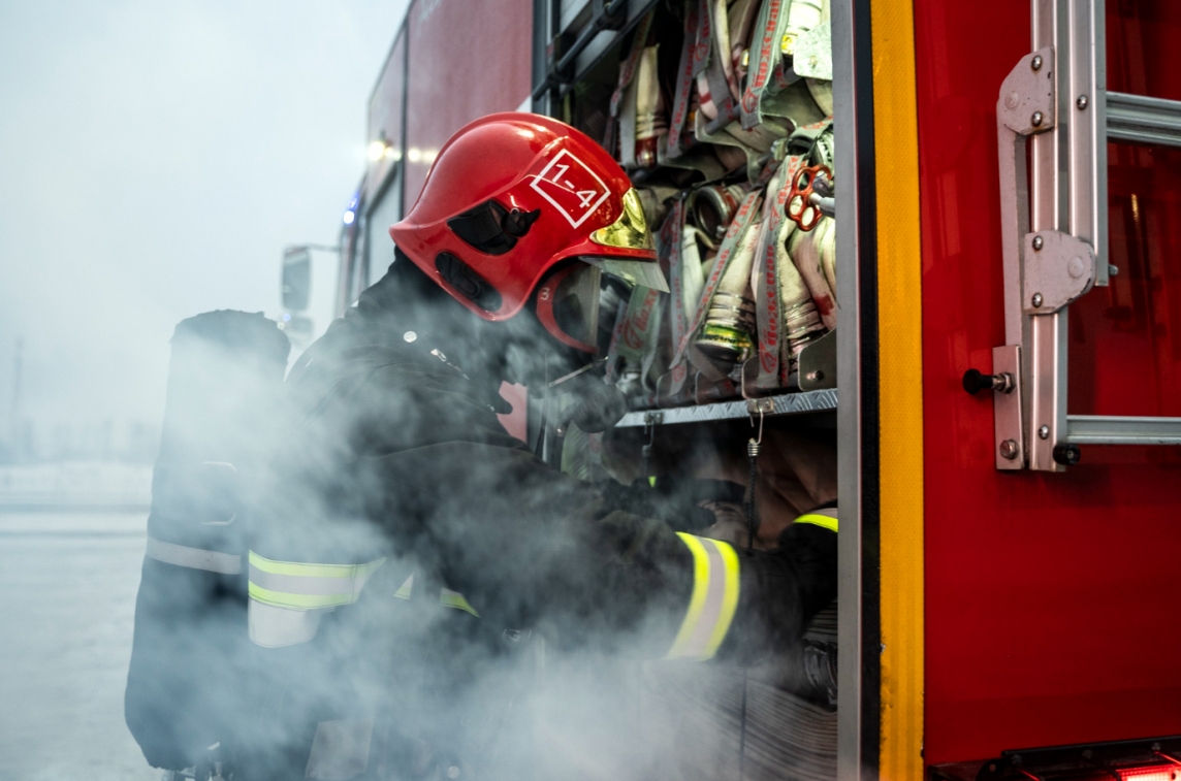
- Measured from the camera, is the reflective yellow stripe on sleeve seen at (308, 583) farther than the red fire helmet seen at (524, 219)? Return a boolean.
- False
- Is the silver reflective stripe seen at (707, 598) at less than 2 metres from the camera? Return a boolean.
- True
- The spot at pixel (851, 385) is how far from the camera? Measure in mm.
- About 925 millimetres.
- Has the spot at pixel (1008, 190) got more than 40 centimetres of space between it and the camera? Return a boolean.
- True
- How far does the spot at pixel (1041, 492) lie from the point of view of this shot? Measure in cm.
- About 90.8 centimetres.
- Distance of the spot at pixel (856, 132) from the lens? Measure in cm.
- About 92.3 centimetres.
